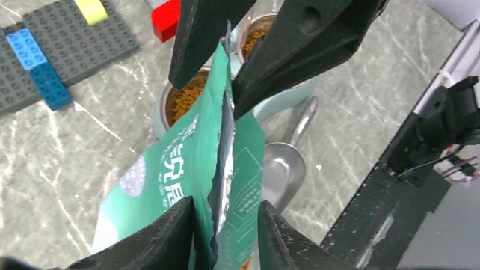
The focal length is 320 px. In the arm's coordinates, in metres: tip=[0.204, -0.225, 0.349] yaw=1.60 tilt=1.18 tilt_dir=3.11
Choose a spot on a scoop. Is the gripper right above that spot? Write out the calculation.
Scoop: at (285, 165)
Where the gripper would land: (226, 205)
Error right in the picture ≈ 0.128 m
Error up in the picture ≈ 0.123 m
Picture right, in the arm's axes = (cos(yaw), sin(yaw)) = (cos(1.60), sin(1.60)) = (-0.029, 1.000)
Picture up, in the arm's axes = (-sin(yaw), cos(yaw)) = (-1.000, -0.029)
Move = error right × picture right + error up × picture up = 0.128 × (-0.029, 1.000) + 0.123 × (-1.000, -0.029) = (-0.127, 0.124) m
Goal = tip + move = (0.204, -0.225) + (-0.127, 0.124) = (0.077, -0.101) m
Length of the move = √((-0.127)² + 0.124²) = 0.177 m
Lined up (within 0.02 m)? 0.177 ≥ 0.02, so no
